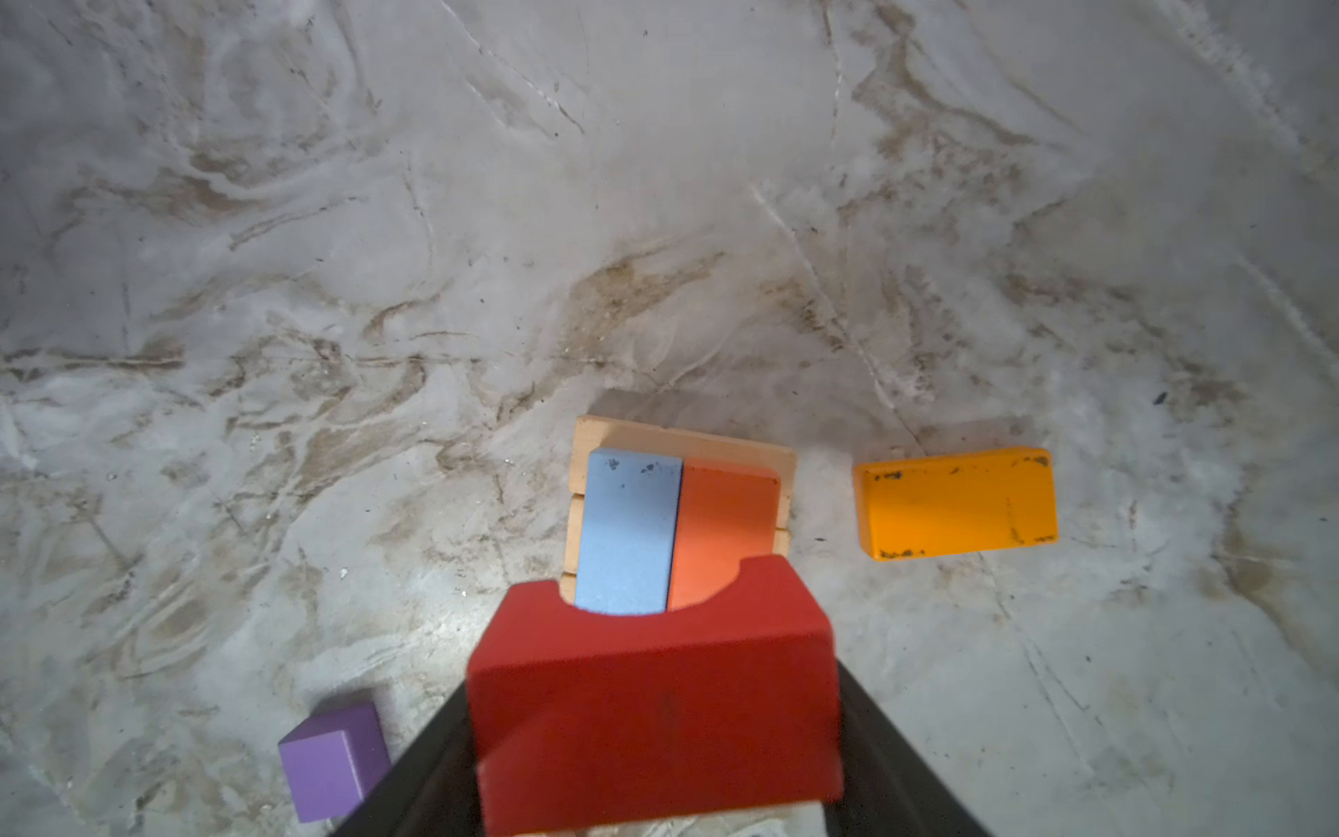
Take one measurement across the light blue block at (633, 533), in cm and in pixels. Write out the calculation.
Actual span ≈ 2.8 cm
Opposite edges: (581, 528), (673, 538)
Apparent span = √((673 − 581)² + (538 − 528)²) = 93 px
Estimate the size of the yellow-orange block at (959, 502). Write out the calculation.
Actual span ≈ 6.1 cm
Opposite edges: (857, 514), (1053, 493)
Apparent span = √((1053 − 857)² + (514 − 493)²) = 197 px
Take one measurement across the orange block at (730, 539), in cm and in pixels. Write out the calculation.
Actual span ≈ 3.0 cm
Opposite edges: (676, 533), (774, 544)
Apparent span = √((774 − 676)² + (544 − 533)²) = 99 px
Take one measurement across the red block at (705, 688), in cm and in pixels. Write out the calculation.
Actual span ≈ 5.9 cm
Opposite edges: (470, 714), (836, 674)
Apparent span = √((836 − 470)² + (714 − 674)²) = 368 px
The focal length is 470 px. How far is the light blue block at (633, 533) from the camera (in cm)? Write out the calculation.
Distance = focal length × actual span ÷ apparent span = 470 × 2.8 ÷ 93 = 14.2 cm
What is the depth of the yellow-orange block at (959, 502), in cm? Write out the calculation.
Distance = focal length × actual span ÷ apparent span = 470 × 6.1 ÷ 197 = 14.6 cm
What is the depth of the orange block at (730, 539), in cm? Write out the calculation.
Distance = focal length × actual span ÷ apparent span = 470 × 3.0 ÷ 99 = 14.2 cm
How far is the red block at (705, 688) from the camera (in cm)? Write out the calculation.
Distance = focal length × actual span ÷ apparent span = 470 × 5.9 ÷ 368 = 7.5 cm
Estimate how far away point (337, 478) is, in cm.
18.1
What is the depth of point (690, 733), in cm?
7.5
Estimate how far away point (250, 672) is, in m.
0.189
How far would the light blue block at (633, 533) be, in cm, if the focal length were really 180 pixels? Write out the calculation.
Distance = focal length × actual span ÷ apparent span = 180 × 2.8 ÷ 93 = 5.4 cm
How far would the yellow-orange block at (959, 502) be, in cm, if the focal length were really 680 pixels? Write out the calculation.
Distance = focal length × actual span ÷ apparent span = 680 × 6.1 ÷ 197 = 21.1 cm
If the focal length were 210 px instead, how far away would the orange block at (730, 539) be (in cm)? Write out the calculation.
Distance = focal length × actual span ÷ apparent span = 210 × 3.0 ÷ 99 = 6.4 cm
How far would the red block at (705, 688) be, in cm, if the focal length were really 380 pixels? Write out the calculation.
Distance = focal length × actual span ÷ apparent span = 380 × 5.9 ÷ 368 = 6.1 cm
